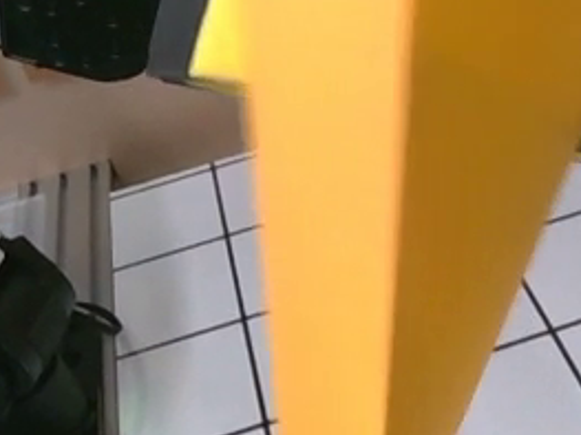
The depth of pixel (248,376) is 61.1 centimetres.
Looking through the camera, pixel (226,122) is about 84.2 centimetres away.
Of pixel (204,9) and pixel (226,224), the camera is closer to pixel (204,9).
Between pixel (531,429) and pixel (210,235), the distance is 32.3 centimetres.
